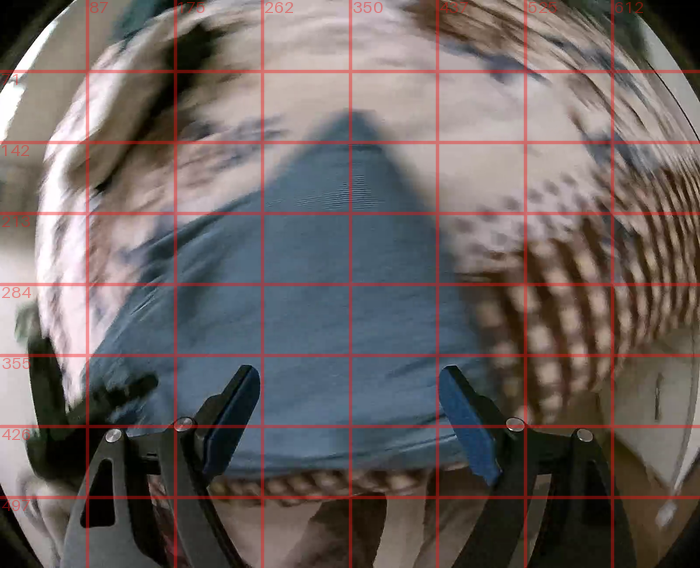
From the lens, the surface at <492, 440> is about 2.6 inches away.
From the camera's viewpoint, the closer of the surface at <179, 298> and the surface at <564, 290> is the surface at <564, 290>.
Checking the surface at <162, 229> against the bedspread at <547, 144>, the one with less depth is the bedspread at <547, 144>.
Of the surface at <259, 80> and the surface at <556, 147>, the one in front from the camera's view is the surface at <556, 147>.
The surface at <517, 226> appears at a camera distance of 7.0 inches.
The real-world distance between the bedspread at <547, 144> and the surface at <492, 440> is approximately 9.7 inches.
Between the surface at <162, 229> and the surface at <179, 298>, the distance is 5.2 inches.
